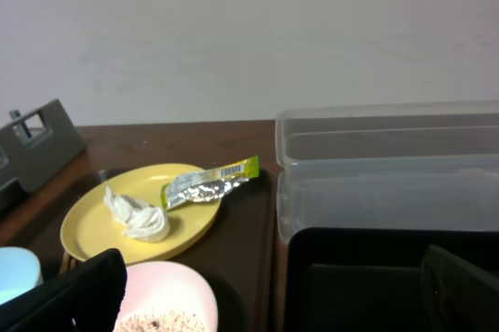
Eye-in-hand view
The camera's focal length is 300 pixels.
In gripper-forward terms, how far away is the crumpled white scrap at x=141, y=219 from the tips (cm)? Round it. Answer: 20 cm.
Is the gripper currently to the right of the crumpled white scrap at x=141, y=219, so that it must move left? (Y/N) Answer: Y.
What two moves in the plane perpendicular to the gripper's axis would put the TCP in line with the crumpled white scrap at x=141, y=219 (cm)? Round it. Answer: Left: 14 cm; down: 12 cm.
